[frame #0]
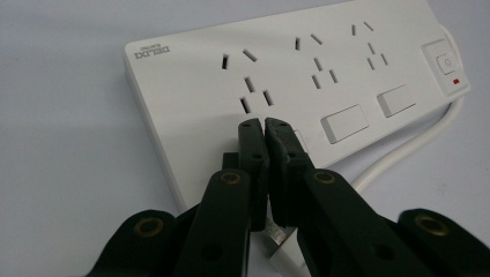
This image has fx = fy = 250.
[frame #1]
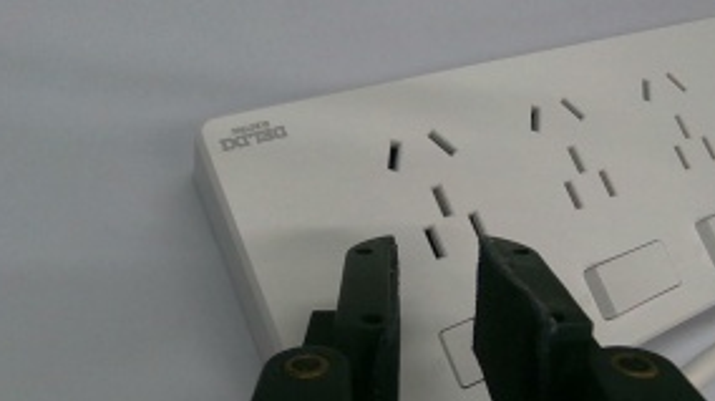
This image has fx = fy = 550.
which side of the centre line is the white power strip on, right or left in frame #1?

Right

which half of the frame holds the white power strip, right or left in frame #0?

Right

